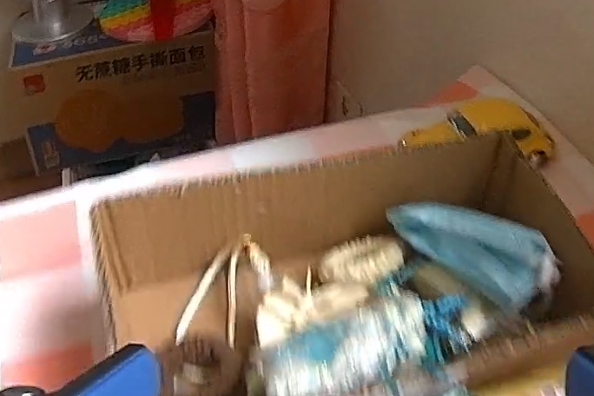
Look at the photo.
Question: If someone accidentally deleted half the image and the blue face mask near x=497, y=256 survived, which half went, left or right?
a) left
b) right
Answer: a

Question: With x growing to the right, is centre_x minus the blue face mask's x greater than zero?
a) no
b) yes
Answer: a

